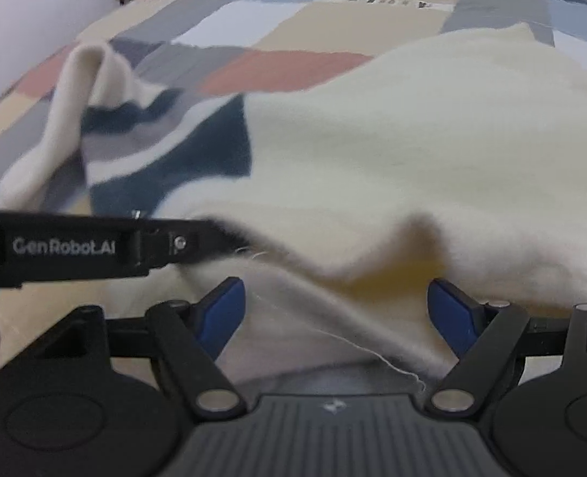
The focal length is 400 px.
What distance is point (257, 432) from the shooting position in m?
0.05

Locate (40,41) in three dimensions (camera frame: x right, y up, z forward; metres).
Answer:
(-0.893, 0.627, 1.055)

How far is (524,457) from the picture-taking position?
43mm

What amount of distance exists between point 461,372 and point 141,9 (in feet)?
3.00

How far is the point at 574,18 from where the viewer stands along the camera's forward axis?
0.47 metres

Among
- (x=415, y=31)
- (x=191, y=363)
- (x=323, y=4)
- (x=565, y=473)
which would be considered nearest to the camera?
(x=565, y=473)

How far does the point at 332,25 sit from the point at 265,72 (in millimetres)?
148

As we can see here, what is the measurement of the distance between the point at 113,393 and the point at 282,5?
2.173 feet

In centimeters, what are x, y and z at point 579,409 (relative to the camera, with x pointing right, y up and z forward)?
(4.3, -2.9, 4.7)

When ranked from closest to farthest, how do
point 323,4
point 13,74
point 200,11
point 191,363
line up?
point 191,363 → point 323,4 → point 200,11 → point 13,74

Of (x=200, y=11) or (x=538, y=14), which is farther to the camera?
(x=200, y=11)

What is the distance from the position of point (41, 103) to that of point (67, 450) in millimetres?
638

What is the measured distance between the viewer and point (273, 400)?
0.06 metres

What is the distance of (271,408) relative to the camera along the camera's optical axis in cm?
5.9

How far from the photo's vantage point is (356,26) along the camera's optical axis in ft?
1.56

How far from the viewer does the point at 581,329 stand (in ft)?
0.23

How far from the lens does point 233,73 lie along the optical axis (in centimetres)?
43.7

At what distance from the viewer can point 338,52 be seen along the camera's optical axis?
43.2cm

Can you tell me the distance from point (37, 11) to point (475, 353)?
1511 mm

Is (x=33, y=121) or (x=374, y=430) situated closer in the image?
(x=374, y=430)

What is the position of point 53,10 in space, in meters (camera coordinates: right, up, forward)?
(-0.864, 0.743, 1.042)

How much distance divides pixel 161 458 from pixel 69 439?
1.5cm

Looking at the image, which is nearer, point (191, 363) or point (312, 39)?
point (191, 363)
